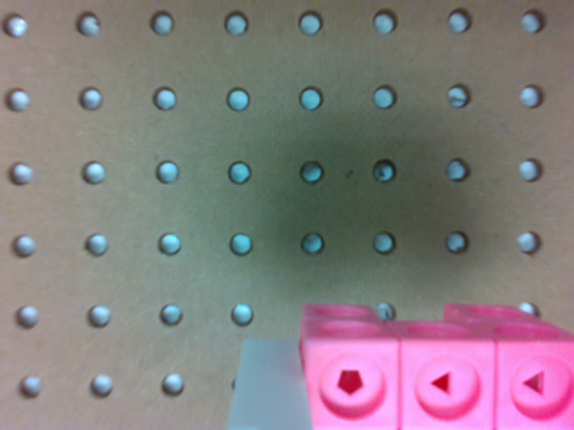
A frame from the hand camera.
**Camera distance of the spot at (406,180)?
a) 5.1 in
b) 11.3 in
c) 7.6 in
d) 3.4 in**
c) 7.6 in

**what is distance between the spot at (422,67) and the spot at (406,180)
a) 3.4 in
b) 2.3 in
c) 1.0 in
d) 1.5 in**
d) 1.5 in

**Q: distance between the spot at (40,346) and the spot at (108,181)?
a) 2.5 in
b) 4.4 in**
a) 2.5 in

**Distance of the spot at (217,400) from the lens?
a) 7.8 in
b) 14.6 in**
a) 7.8 in

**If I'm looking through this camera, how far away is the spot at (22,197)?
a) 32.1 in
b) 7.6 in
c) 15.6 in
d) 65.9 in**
b) 7.6 in

